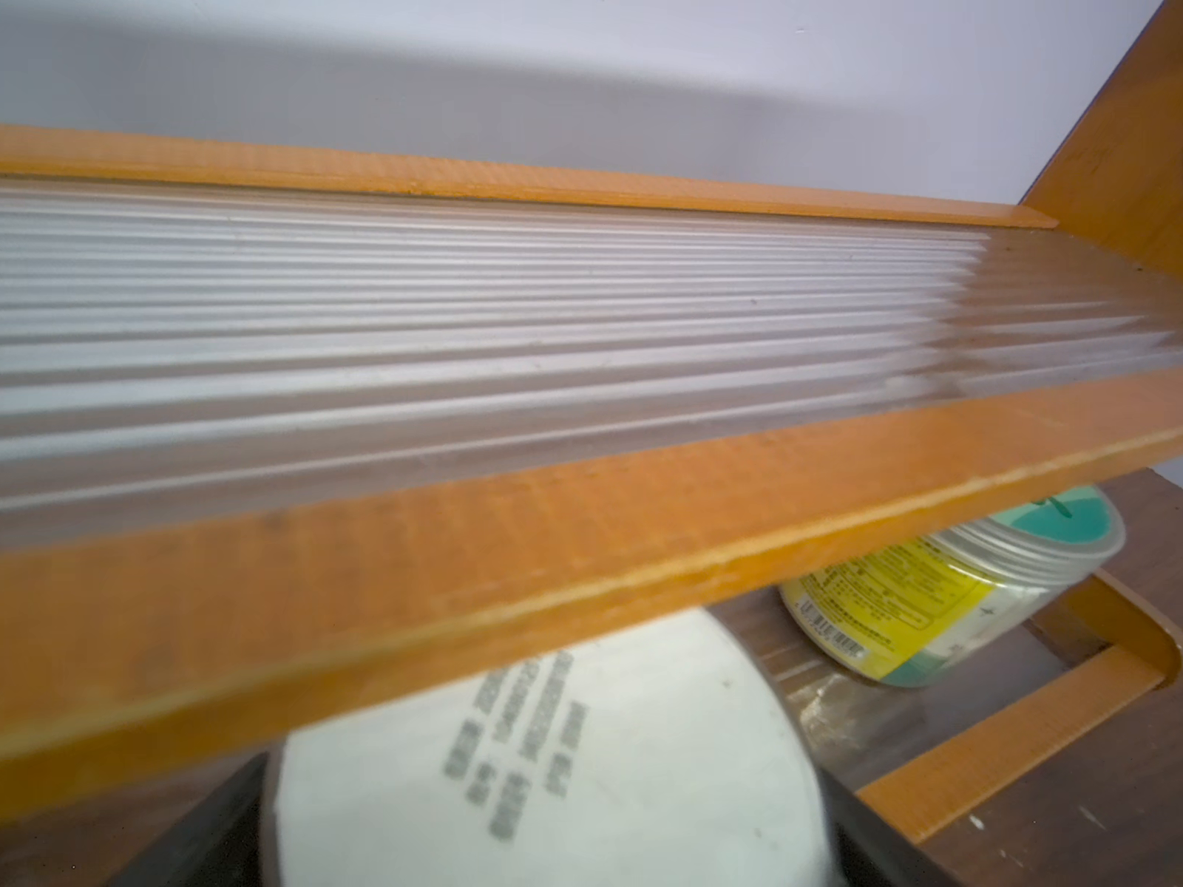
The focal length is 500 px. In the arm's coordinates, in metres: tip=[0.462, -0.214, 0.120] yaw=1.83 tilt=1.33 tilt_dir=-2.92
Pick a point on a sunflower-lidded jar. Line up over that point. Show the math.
Sunflower-lidded jar: at (930, 615)
Spot straight below the gripper: (525, 758)
Error right in the image ≈ 0.161 m
Error up in the image ≈ 0.071 m
Image right, in the arm's axes = (cos(yaw), sin(yaw)) = (cos(1.83), sin(1.83)) = (-0.256, 0.967)
Image up, in the arm's axes = (-sin(yaw), cos(yaw)) = (-0.967, -0.256)
Move = error right × image right + error up × image up = 0.161 × (-0.256, 0.967) + 0.071 × (-0.967, -0.256) = (-0.110, 0.138) m
New position = tip + move = (0.462, -0.214) + (-0.110, 0.138) = (0.352, -0.076) m
Distance to move = √((-0.110)² + 0.138²) = 0.176 m
Already lined up (within 0.02 m)? 0.176 ≥ 0.02, so no
